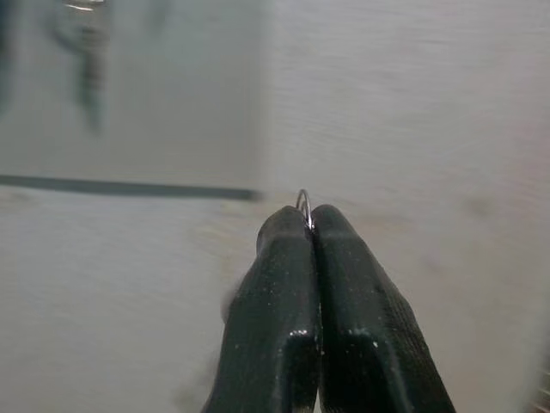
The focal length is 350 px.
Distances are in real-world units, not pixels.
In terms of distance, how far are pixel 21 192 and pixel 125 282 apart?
11.4 centimetres

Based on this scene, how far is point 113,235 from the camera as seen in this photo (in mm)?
300

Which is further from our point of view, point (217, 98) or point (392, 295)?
point (217, 98)

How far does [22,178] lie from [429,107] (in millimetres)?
324

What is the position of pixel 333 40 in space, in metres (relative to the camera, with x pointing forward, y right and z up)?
(0.243, 0.042, 0.112)

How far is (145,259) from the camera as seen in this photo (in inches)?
12.06

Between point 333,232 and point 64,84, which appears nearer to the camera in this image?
point 333,232

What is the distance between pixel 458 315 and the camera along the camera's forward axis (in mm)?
313

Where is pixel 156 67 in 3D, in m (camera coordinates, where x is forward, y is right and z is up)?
(0.245, -0.083, 0.094)

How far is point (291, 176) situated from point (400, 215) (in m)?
0.094

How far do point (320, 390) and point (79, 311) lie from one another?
1.108 ft

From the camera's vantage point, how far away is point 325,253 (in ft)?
0.240

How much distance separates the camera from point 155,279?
1.026 feet

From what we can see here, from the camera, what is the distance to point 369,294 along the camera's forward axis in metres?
0.062

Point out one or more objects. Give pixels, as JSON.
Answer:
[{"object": "thin metal key ring", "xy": [303, 203]}]

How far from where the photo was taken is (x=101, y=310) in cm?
32.9

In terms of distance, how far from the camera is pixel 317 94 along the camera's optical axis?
0.255m

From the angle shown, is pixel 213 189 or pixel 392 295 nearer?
pixel 392 295
